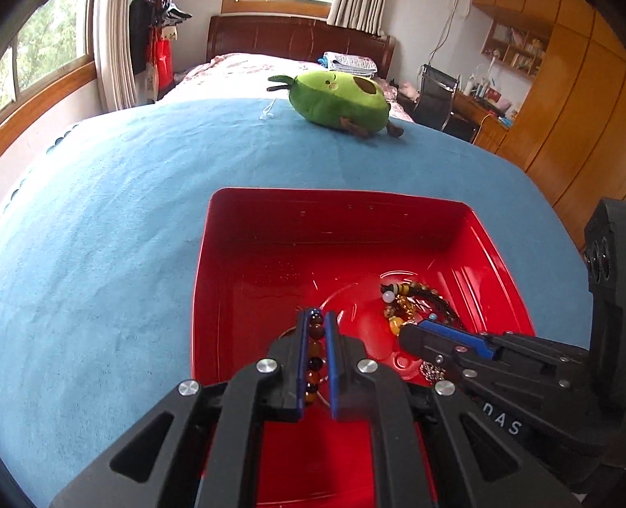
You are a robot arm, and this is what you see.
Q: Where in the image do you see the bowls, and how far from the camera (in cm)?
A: I don't see the bowls anywhere in the frame.
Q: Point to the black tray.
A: This image doesn't seem to have a black tray in it.
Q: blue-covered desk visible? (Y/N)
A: Y
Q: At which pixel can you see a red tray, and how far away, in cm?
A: <335, 193>, 19.9 centimeters
